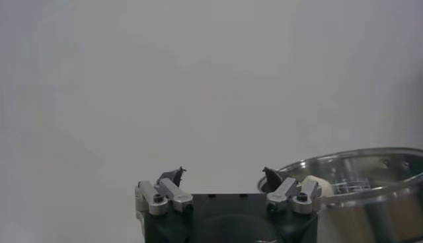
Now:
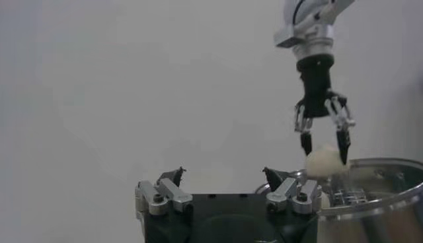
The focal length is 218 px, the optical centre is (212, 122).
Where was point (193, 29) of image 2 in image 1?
[195, 22]
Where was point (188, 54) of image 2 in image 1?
[191, 47]
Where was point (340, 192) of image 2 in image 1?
[344, 182]
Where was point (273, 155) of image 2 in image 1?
[277, 147]
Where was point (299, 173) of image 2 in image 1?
[303, 163]
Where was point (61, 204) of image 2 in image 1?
[69, 197]
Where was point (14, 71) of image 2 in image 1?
[20, 67]
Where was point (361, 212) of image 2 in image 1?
[364, 199]
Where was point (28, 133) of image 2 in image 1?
[36, 128]
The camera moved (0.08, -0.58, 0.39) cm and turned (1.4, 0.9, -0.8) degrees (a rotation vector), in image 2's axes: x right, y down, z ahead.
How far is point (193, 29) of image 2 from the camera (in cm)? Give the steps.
Match in image 1: (195, 22)
Lens distortion: small
With the camera's turn undone = (195, 22) rotated by (-1.4, -0.9, 0.8) degrees = (193, 28)
Disparity in y = 28 − 29 = -1 px, too small to triangulate
Estimated depth ≈ 69.7 cm
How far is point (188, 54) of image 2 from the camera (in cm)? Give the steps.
Match in image 1: (191, 47)
Lens distortion: small
With the camera's turn undone = (191, 47) rotated by (-1.4, -0.9, 0.8) degrees = (189, 52)
Disparity in y = 52 − 54 = -2 px, too small to triangulate
Estimated depth ≈ 69.0 cm
